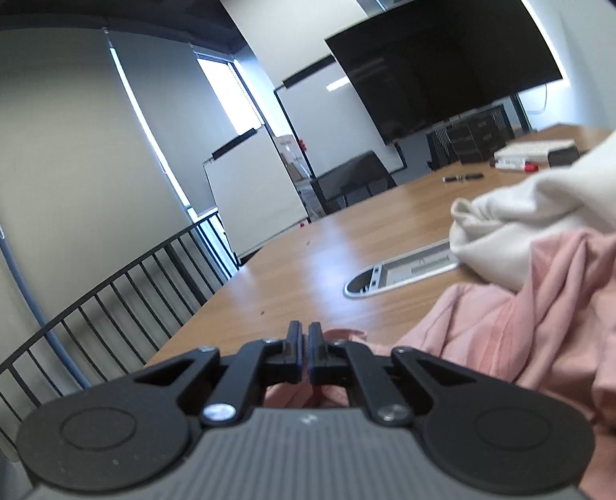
depth from camera for the spot at pixel x=427, y=229
Options: 470 cm | 117 cm | 235 cm | 59 cm
59 cm
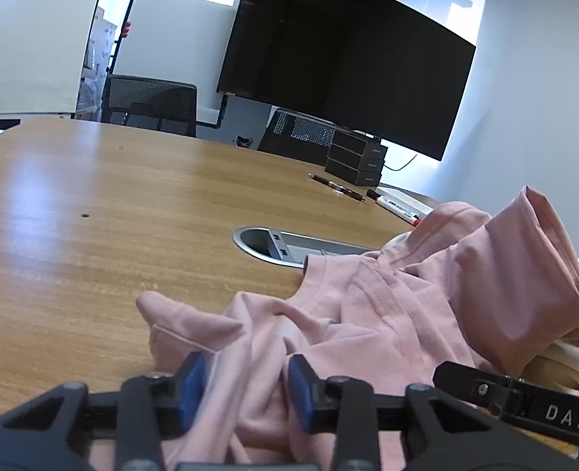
depth from camera for the spot at pixel x=330, y=67
Options: 73 cm | 18 cm | 147 cm | 37 cm
147 cm
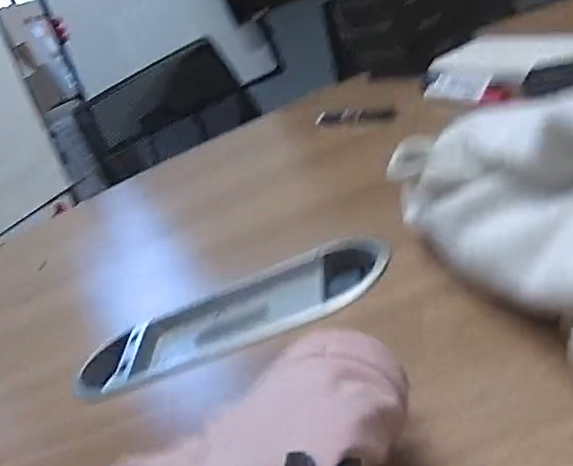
depth from camera for the spot at pixel x=0, y=184
Options: 360 cm | 224 cm | 139 cm
224 cm
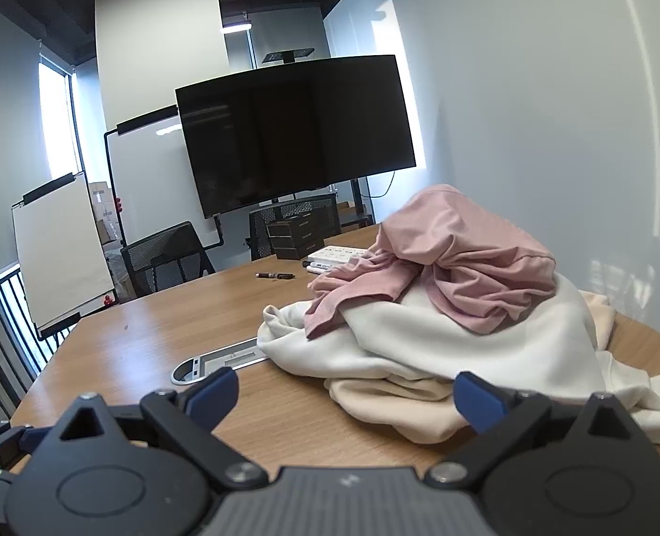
depth from camera for the spot at pixel x=159, y=383
Options: 50 cm | 99 cm | 140 cm | 70 cm
50 cm
